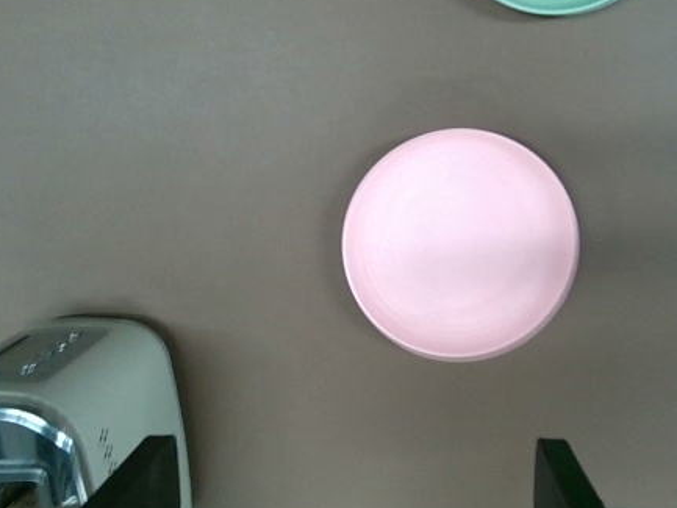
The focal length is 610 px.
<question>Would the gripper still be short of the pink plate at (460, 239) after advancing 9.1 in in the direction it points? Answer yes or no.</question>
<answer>yes</answer>
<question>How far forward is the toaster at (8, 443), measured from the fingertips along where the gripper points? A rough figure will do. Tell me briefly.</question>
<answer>Something like 9 in.</answer>
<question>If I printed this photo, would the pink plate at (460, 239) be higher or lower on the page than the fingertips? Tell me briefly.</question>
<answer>The pink plate at (460, 239) is higher in the photo.</answer>
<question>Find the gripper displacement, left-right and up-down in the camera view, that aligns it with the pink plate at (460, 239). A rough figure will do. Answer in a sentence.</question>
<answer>The offset is 3 in right and 1 in up.</answer>
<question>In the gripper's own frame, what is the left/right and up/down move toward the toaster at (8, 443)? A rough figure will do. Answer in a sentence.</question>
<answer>The sideways and vertical offset from the gripper's axis to the toaster at (8, 443) is 10 in left and 3 in down.</answer>
